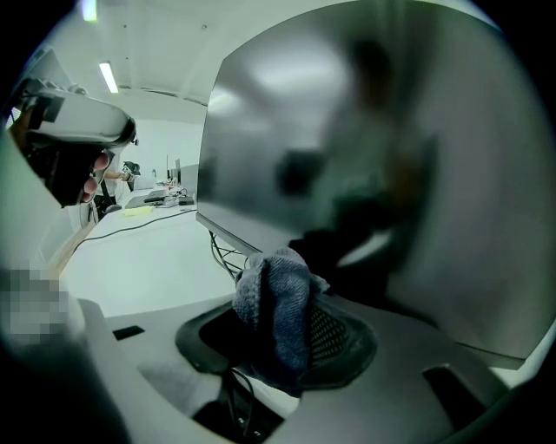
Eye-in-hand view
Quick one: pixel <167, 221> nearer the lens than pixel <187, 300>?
no
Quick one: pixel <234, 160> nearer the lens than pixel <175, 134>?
yes
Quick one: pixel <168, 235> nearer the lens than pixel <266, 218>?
no
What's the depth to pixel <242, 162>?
0.141 m, roughly.
